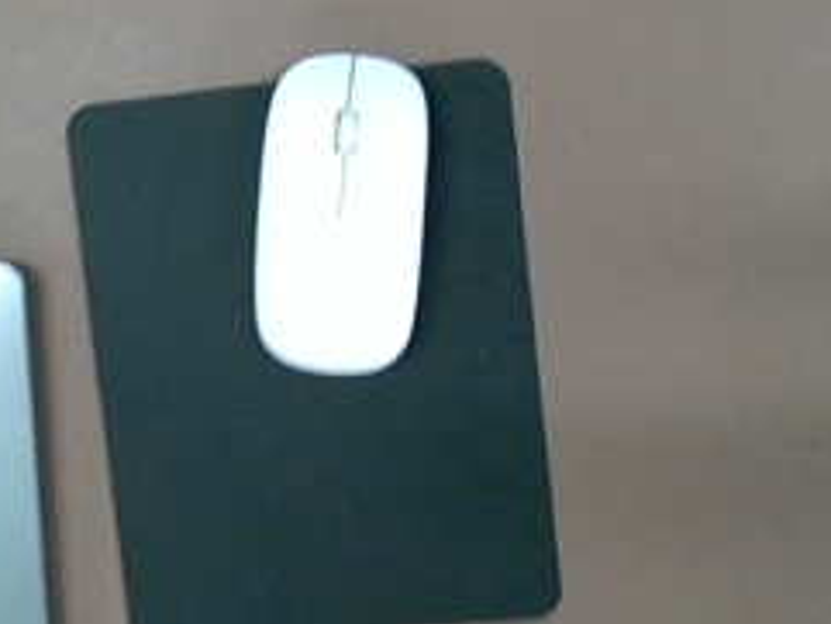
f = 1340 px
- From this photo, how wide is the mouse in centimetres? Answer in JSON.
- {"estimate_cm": 5.7}
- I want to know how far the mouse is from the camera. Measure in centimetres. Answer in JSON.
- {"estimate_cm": 46.4}
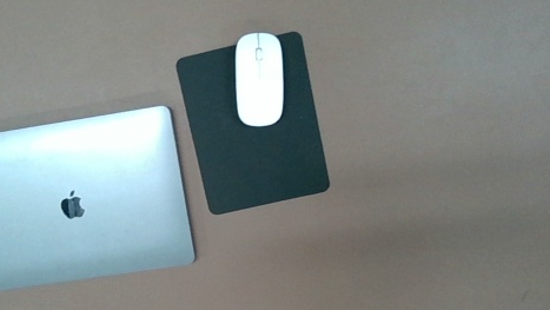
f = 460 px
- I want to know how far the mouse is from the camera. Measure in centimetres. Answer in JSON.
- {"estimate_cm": 55.6}
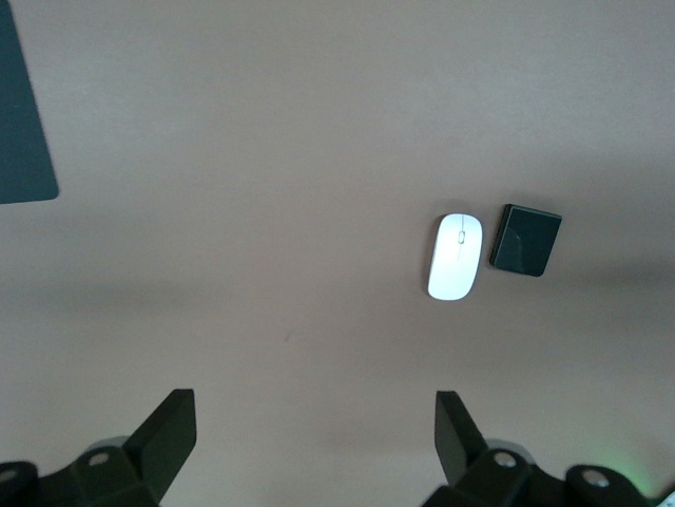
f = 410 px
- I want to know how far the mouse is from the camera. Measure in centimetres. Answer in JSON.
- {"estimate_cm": 49.9}
